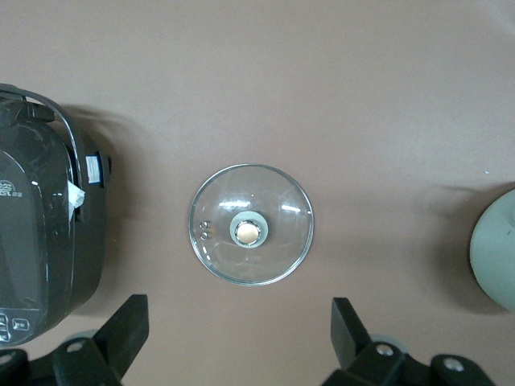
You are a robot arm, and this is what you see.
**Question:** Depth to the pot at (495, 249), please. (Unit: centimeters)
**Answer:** It's about 51.4 cm away.

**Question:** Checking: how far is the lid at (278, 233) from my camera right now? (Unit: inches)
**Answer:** The depth is 23.8 in.

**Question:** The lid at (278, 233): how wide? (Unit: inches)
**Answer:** 9.5 in, roughly.

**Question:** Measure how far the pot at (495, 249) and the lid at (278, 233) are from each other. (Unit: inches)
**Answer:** ~14.4 in

